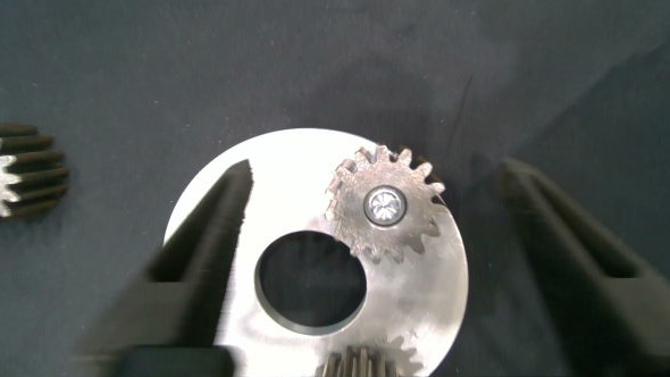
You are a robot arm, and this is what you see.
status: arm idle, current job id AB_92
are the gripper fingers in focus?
no, the fingers at the sides look really blurry.
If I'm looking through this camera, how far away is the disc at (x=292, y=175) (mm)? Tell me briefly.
Approximately 154 millimetres.
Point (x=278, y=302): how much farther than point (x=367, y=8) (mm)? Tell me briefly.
Roughly 27 millimetres farther from the camera.
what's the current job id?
the current job id is AB_92.
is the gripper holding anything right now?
no, nothing between the fingers
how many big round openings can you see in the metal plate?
there's one big round opening in the plate.
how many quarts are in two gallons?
there are 8 quarts in two gallons.
